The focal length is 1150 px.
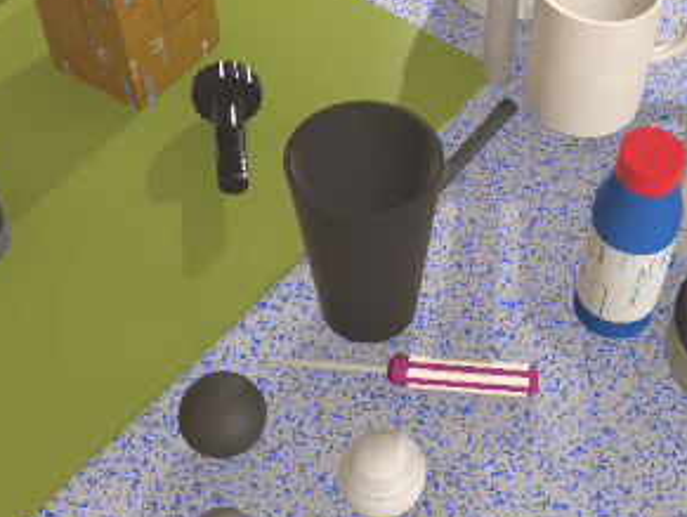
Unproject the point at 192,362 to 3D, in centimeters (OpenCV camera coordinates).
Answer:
(-7.3, 5.1, 58.1)

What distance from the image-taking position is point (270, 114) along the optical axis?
67.6 cm

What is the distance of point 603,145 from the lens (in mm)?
661

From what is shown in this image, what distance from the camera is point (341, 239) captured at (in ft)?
1.66

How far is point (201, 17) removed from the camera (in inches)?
26.97

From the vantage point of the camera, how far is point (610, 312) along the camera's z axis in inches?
22.16

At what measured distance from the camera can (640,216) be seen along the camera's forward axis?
50.7 cm

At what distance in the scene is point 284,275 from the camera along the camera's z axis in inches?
24.06

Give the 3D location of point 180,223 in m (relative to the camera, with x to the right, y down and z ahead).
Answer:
(-0.085, -0.019, 0.629)

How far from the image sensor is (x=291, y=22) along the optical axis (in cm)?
72.3

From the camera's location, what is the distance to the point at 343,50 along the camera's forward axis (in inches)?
27.83

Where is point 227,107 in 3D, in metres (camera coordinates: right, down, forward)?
(-0.062, -0.082, 0.643)
